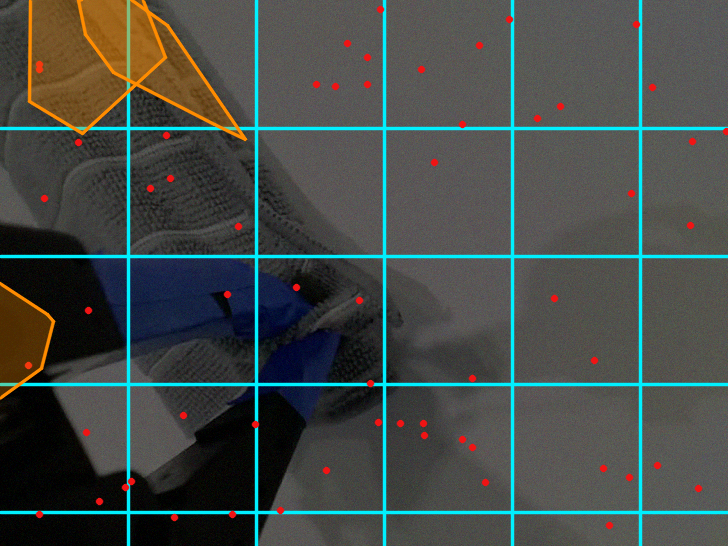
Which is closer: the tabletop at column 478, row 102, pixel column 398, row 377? The tabletop at column 478, row 102, it seems.
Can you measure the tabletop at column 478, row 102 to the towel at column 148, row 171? Roughly 3.8 inches.
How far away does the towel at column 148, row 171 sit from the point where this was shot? 6.1 inches from the camera.
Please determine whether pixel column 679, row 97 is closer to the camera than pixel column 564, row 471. Yes.
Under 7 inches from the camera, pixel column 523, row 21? Yes.
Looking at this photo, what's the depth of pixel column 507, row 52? Approximately 5.1 inches.
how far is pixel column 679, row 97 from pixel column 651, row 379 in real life Straight line: 3.0 inches.
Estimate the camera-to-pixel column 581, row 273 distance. The depth is 5.6 inches.
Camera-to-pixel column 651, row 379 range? About 5.8 inches from the camera.
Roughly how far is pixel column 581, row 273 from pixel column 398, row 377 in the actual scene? Around 2.6 inches.
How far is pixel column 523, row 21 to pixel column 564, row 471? About 5.2 inches apart.
